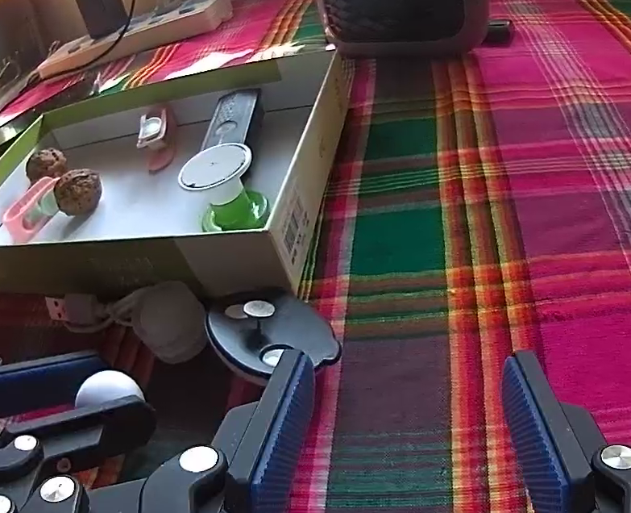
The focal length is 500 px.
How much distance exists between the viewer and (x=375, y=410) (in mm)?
148

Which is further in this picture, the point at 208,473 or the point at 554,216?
the point at 554,216

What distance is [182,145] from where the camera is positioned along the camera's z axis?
0.964 ft

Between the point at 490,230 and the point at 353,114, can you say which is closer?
the point at 490,230

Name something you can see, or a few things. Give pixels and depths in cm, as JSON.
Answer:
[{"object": "plaid-covered table", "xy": [609, 222], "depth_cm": 17.2}]

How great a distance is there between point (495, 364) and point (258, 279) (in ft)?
0.289

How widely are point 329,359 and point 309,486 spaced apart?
4.0 centimetres

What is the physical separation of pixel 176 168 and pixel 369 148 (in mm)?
113

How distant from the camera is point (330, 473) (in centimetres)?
13.8

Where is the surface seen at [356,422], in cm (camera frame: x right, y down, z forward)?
(1.1, 5.1, 14.7)

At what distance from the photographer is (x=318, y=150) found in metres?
0.218

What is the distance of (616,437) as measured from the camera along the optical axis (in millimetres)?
117

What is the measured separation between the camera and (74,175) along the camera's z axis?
0.260m

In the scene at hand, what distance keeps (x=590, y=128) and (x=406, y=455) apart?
0.185 metres

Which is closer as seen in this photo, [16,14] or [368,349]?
[368,349]

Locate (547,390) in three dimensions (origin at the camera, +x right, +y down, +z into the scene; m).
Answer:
(0.047, 0.029, 0.092)

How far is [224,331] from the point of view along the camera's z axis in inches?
6.14

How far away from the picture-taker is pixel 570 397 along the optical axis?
13.1 cm
